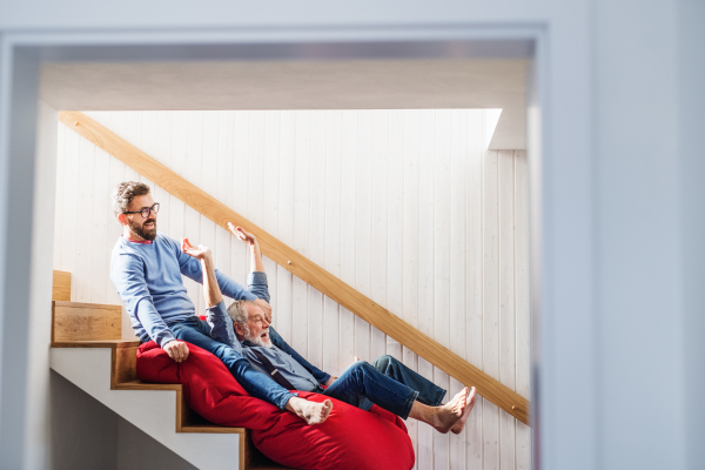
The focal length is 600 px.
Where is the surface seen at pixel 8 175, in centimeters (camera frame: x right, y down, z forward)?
(-77, -13, 134)

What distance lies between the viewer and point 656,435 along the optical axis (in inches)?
49.0

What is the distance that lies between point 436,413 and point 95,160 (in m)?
2.53

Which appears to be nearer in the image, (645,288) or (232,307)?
(645,288)

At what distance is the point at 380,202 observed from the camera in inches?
145

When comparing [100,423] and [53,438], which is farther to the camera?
[100,423]

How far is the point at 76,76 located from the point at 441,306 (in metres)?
2.34

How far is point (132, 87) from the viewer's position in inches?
89.9

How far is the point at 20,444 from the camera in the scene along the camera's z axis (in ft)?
4.42

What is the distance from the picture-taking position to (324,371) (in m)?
3.59

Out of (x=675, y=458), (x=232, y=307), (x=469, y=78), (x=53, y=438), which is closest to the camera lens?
(x=675, y=458)

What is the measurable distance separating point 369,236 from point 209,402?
1429mm

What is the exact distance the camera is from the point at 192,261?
3.32 m

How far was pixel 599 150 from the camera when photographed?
4.24ft

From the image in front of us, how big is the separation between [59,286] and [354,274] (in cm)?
174

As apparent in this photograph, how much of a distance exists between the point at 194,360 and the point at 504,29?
207 centimetres

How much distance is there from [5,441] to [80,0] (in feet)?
3.27

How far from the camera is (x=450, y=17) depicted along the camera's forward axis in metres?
1.31

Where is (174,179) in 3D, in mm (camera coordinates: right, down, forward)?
(-1093, -343, 3658)

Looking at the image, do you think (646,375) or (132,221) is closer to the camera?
(646,375)

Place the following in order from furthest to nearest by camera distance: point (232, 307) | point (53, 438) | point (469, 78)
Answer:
point (232, 307)
point (53, 438)
point (469, 78)

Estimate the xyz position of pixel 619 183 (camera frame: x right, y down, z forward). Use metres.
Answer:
(0.58, -0.11, 1.28)

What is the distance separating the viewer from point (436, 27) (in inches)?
52.0
